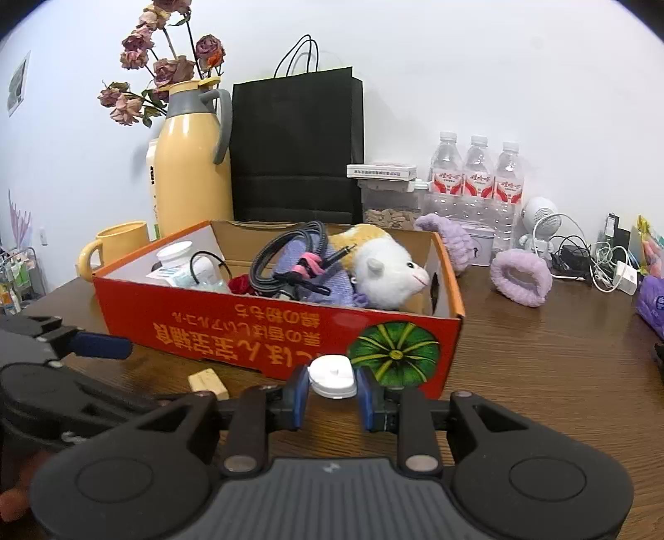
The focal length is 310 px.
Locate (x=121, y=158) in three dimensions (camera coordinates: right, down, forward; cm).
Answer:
(-65.8, -44.0, 71.8)

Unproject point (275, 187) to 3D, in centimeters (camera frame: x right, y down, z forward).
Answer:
(-10.6, -20.7, 53.6)

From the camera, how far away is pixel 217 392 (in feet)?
0.632

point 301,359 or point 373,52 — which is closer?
point 301,359

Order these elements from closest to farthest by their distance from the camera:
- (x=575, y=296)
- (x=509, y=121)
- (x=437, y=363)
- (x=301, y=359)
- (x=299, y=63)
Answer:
(x=437, y=363) → (x=301, y=359) → (x=575, y=296) → (x=509, y=121) → (x=299, y=63)

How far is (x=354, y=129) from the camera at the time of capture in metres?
0.462

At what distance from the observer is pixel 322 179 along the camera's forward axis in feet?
1.653

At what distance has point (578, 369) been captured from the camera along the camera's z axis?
0.724ft

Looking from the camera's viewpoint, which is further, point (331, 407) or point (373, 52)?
point (373, 52)

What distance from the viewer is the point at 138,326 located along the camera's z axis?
238 mm

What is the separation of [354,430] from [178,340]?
0.514 ft

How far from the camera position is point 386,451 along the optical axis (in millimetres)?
166

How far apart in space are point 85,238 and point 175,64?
0.893 meters

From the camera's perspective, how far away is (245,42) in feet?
1.656

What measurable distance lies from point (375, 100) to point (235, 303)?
0.527 m

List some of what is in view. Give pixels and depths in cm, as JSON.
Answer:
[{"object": "red cardboard box", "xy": [265, 328], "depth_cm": 20.0}, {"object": "yellow thermos", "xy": [194, 166], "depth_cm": 41.0}, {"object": "small tan block", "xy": [207, 382], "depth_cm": 20.0}, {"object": "black paper bag", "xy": [294, 146], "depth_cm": 49.8}, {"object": "plush toy", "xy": [390, 270], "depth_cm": 23.6}]

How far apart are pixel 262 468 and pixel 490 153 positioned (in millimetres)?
626

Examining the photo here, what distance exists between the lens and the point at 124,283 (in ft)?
0.715
